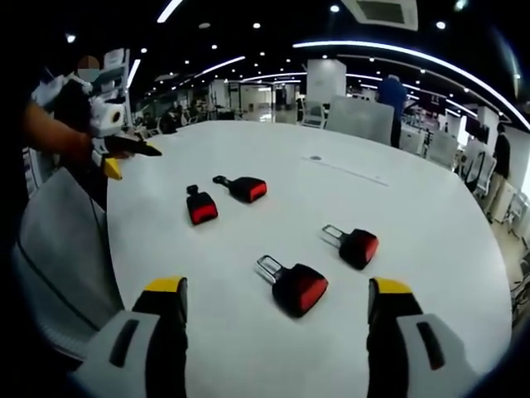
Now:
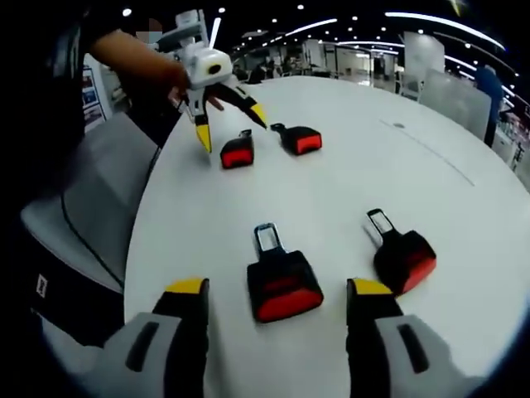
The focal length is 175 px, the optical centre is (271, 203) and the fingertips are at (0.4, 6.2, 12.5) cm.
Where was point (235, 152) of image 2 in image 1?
[201, 209]
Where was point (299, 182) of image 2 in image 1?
[262, 222]
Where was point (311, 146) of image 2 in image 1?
[260, 193]
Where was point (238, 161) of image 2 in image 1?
[205, 216]
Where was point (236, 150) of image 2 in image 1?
[201, 207]
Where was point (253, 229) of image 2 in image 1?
[256, 262]
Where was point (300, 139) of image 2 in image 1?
[251, 190]
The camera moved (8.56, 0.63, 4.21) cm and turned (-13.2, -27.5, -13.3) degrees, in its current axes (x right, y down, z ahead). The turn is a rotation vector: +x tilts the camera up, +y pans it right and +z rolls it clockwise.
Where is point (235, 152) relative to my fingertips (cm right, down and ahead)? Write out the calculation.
In image 1: (201, 209)
Lens distortion: small
With the camera's turn undone = (201, 209) rotated by (13.2, 27.5, 13.3) degrees = (293, 163)
Parallax in x = 293 - 235 = 58 px
Pixels from centre = 293 - 271 = 22 px
Depth = (focal length × move right - pixels from centre × move ahead) / parallax = (175 × 8.56 - 22 × 4.21) / 58 = (1498 - 92.62) / 58 = 1405.38 / 58 = 24.2 cm
Right of the camera ≈ -5.2 cm
Down from the camera ≈ -7.5 cm
From the fingertips = (right, down, depth) - fingertips = (-5.2, -7.5, 24.2) - (0.4, 6.2, 12.5) = (-5.6, -13.7, 11.7) cm
If I closed now, would that point be between the fingertips? no
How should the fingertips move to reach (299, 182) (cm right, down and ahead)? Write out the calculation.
In image 1: (262, 222)
Lens distortion: small
With the camera's turn undone = (262, 222) rotated by (13.2, 27.5, 13.3) degrees = (351, 189)
Parallax in x = 351 - 299 = 52 px
Pixels from centre = 351 - 271 = 80 px
Depth = (focal length × move right - pixels from centre × move ahead) / parallax = (175 × 8.56 - 80 × 4.21) / 52 = (1498 - 336.8) / 52 = 1161.2 / 52 = 22.3 cm
Right of the camera = (x - centre x) × depth / focal length = (299 - 271) × 22.3 / 175 = 3.6 cm
Down from the camera = (y - centre y) × depth / focal length = (182 - 203) × 22.3 / 175 = -2.7 cm
From the fingertips = (right, down, depth) - fingertips = (3.6, -2.7, 22.3) - (0.4, 6.2, 12.5) = (3.2, -8.9, 9.8) cm
If I closed now, would that point be between the fingertips? no
